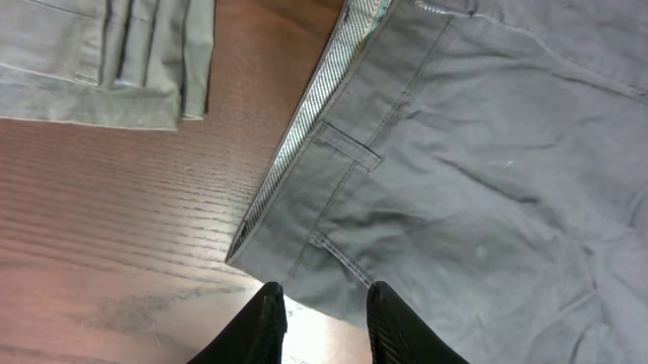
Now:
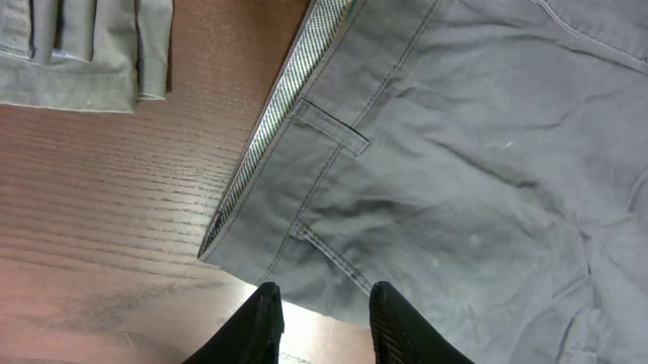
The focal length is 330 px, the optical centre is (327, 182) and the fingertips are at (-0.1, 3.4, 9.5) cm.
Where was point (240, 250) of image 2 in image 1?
[264, 256]
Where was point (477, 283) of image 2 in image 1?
[484, 293]
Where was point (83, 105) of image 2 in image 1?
[135, 124]
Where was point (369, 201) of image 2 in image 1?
[381, 213]
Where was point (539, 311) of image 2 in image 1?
[546, 325]
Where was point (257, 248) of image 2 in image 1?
[279, 254]
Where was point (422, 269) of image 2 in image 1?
[431, 277]
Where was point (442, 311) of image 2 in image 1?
[450, 319]
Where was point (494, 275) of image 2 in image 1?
[500, 286]
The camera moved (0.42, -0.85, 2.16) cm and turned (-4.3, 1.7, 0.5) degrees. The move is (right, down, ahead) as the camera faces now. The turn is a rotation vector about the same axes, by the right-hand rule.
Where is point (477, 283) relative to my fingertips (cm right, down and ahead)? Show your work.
Match in image 1: (484, 293)
Lens distortion: small
Without the rotation = (484, 293) rotated by (4.3, -1.7, -0.5) degrees = (470, 264)
Shift in y = 264 - 283 = -19 px
Pixels from centre = 264 - 182 = 82 px
Depth = (focal length * move down - pixels from centre * move ahead) / shift = (330 * (-0.85) - 82 * 2.16) / (-19) = (-280.5 - 177.12) / (-19) = -457.62 / (-19) = 24.1 cm
Right of the camera = (x - centre x) * depth / focal length = (477 - 327) * 24.1 / 330 = 11.0 cm
Down from the camera = (y - centre y) * depth / focal length = (283 - 182) * 24.1 / 330 = 7.4 cm
From the fingertips = (right, down, depth) - fingertips = (11.0, 7.4, 24.1) - (-0.1, 3.4, 9.5) = (11.1, 4.0, 14.6) cm
Would the fingertips close on that exact spot? no
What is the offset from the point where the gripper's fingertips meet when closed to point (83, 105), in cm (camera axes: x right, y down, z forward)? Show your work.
Match in image 1: (135, 124)
Lens distortion: small
Without the rotation = (135, 124) rotated by (4.3, -1.7, -0.5) degrees = (118, 99)
Shift in x = 118 - 83 = 35 px
Pixels from centre = 118 - 327 = -209 px
Depth = (focal length * move right - pixels from centre * move ahead) / shift = (330 * 0.42 - (-209) * 2.16) / 35 = (138.6 - (-451.44)) / 35 = 590.04 / 35 = 16.9 cm
Right of the camera ≈ -12.7 cm
Down from the camera ≈ -4.0 cm
From the fingertips = (right, down, depth) - fingertips = (-12.7, -4.0, 16.9) - (-0.1, 3.4, 9.5) = (-12.6, -7.4, 7.4) cm
Would the fingertips close on that exact spot? no
